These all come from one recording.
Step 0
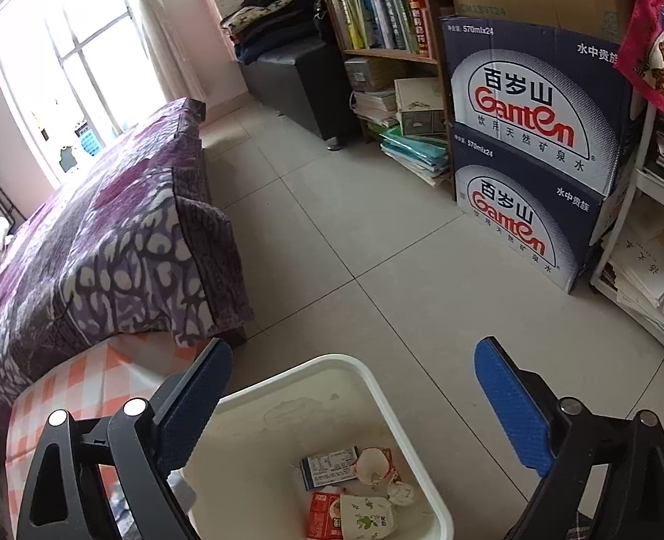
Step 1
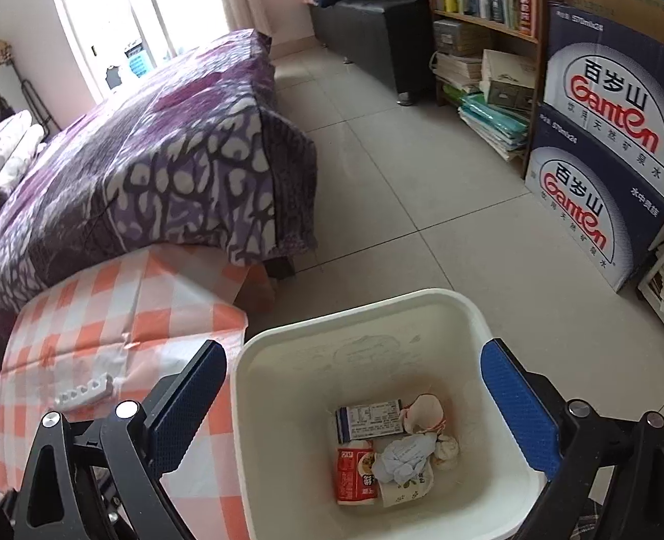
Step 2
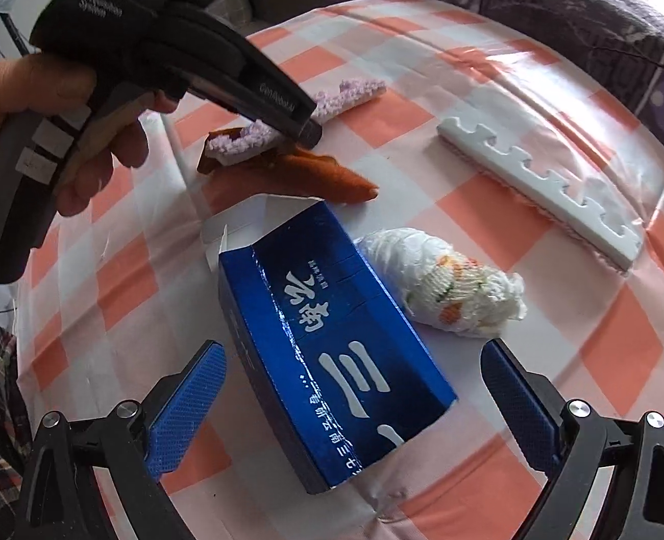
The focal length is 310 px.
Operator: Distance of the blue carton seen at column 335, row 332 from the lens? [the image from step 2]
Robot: The distance from the camera to the blue carton seen at column 335, row 332 is 11.5 cm.
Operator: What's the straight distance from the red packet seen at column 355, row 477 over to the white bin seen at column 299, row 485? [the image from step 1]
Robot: Going straight from the red packet seen at column 355, row 477 to the white bin seen at column 299, row 485 covers 11.3 cm.
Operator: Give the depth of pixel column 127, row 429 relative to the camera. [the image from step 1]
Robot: The z-distance from the camera to pixel column 127, row 429 is 5.8 cm.
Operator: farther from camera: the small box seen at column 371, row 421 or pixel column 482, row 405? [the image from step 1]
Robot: Between the small box seen at column 371, row 421 and pixel column 482, row 405, the more distant from the lens is the small box seen at column 371, row 421.
